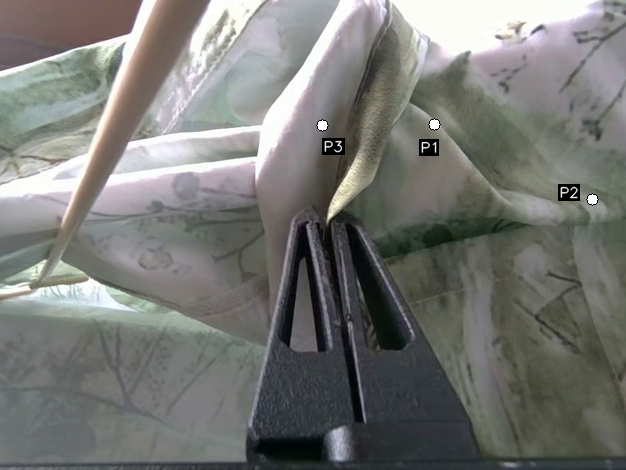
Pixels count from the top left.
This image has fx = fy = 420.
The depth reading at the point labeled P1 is 14.1 centimeters.
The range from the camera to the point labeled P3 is 13.0 centimeters.
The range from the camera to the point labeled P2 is 14.9 centimeters.
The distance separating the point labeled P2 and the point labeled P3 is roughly 9.8 centimeters.
